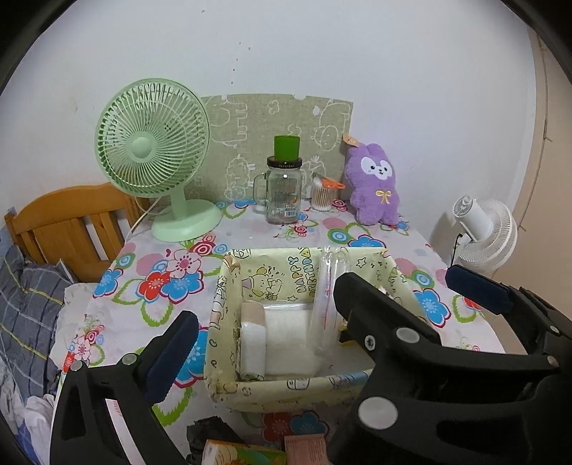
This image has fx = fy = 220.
* **nearest pick (point (292, 111), point (198, 418)):** Point (198, 418).
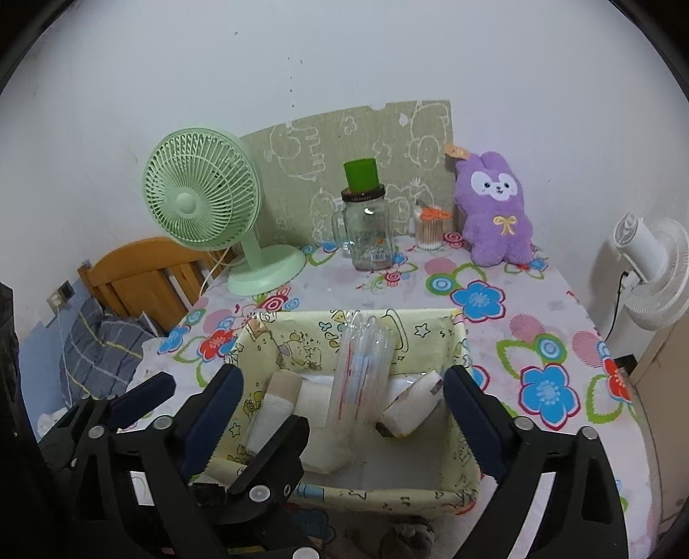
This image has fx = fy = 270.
* **nearest pick (point (236, 482), point (457, 228)):** Point (236, 482).
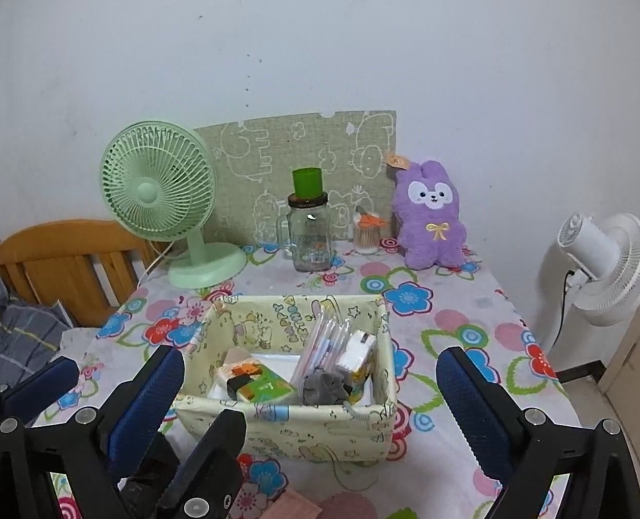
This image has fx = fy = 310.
* **nearest pick (point (208, 465), point (548, 113)):** Point (208, 465).
